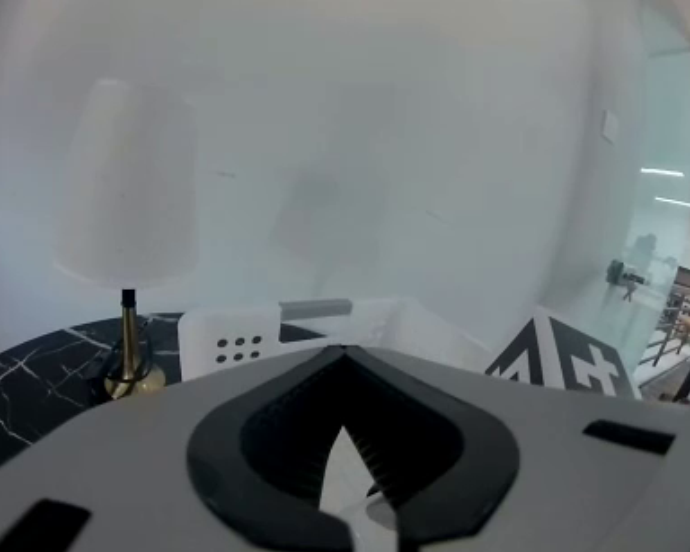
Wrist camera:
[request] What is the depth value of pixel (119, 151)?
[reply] 171 mm.
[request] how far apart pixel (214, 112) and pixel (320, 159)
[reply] 226 mm.
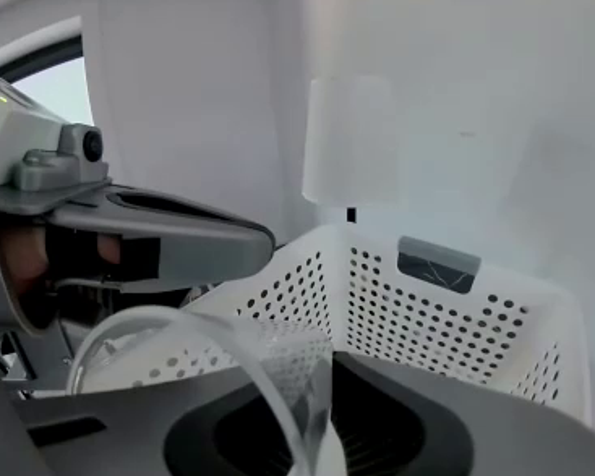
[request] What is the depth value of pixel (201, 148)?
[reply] 1457 mm.
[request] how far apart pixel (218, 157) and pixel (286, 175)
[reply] 454 mm.
